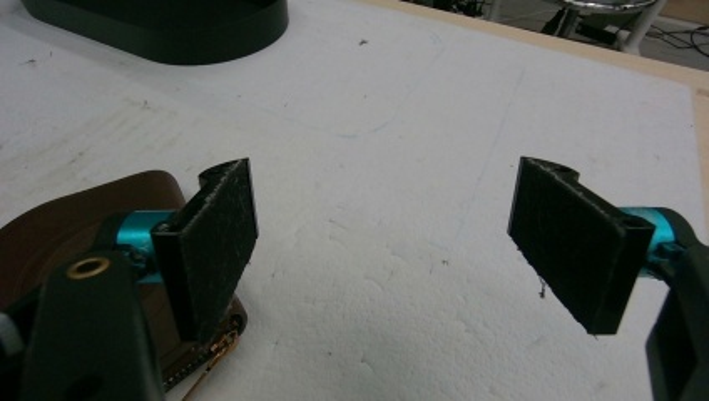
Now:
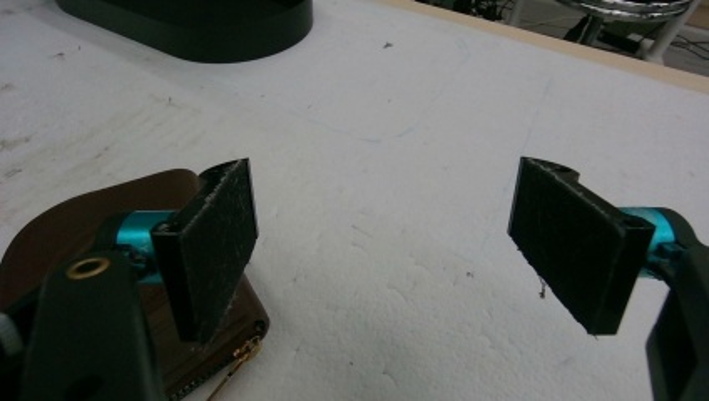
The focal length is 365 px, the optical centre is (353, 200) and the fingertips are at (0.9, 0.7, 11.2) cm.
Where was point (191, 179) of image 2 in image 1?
[168, 180]
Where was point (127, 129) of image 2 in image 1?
[103, 133]
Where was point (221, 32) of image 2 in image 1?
[195, 34]
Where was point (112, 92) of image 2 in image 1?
[86, 97]
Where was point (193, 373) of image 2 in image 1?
[171, 369]
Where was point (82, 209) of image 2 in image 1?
[56, 213]
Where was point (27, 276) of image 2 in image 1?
[6, 278]
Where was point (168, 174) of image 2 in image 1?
[143, 176]
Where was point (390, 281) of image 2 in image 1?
[367, 272]
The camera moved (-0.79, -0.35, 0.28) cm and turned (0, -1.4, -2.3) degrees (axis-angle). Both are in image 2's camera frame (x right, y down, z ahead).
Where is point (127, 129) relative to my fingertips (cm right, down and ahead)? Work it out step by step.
In image 1: (103, 133)
Lens distortion: small
Corrected for the turn = (103, 133) rotated by (0, 1.4, 2.3) degrees = (119, 124)
Shift in x = 119 - 127 = -8 px, too small to triangulate
Depth ~ 24.5 cm
Right of the camera = (x - centre x) * depth / focal length = (127 - 353) * 24.5 / 365 = -15.2 cm
Down from the camera = (y - centre y) * depth / focal length = (129 - 200) * 24.5 / 365 = -4.8 cm
From the fingertips = (right, down, depth) - fingertips = (-15.2, -4.8, 24.5) - (0.9, 0.7, 11.2) = (-16.1, -5.5, 13.3) cm
Is that point where the fingertips would close? no
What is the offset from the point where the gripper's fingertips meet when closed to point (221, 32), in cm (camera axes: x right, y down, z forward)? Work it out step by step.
In image 1: (195, 34)
Lens distortion: small
Corrected for the turn = (195, 34) rotated by (0, 1.4, 2.3) degrees = (212, 30)
Shift in x = 212 - 221 = -9 px, too small to triangulate
Depth ~ 28.4 cm
Right of the camera ~ -10.4 cm
Down from the camera ~ -13.2 cm
From the fingertips = (right, down, depth) - fingertips = (-10.4, -13.2, 28.4) - (0.9, 0.7, 11.2) = (-11.3, -13.9, 17.2) cm
Is that point where the fingertips would close? no
